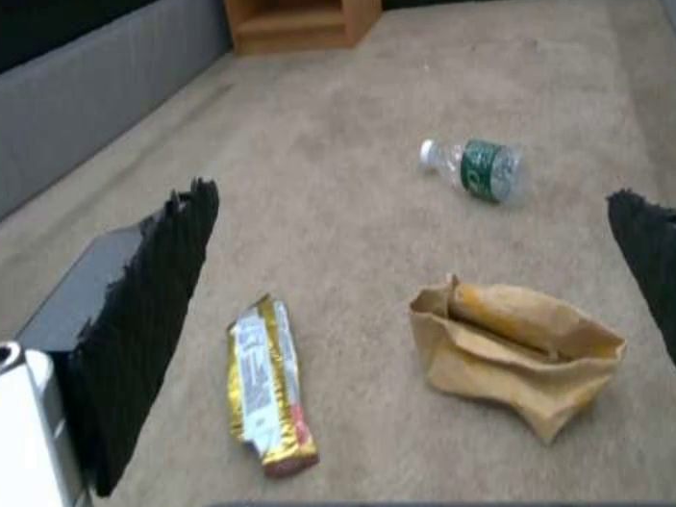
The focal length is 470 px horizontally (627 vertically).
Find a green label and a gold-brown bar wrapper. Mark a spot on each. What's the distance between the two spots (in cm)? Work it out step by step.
Green label: pixel (477, 168), depth ≈ 67.0 cm
Gold-brown bar wrapper: pixel (267, 388), depth ≈ 46.8 cm
Gap across the image ≈ 30.9 cm
Depth gap = 67.0 - 46.8 = 20.2 cm
Total distance = sqrt(gap across the image^2 + depth gap^2) = sqrt(30.9^2 + 20.2^2) = 36.9 cm
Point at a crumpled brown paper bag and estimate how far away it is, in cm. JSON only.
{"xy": [512, 344], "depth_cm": 44.0}
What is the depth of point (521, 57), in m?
1.097
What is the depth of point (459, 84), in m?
1.042
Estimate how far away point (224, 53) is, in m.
1.530
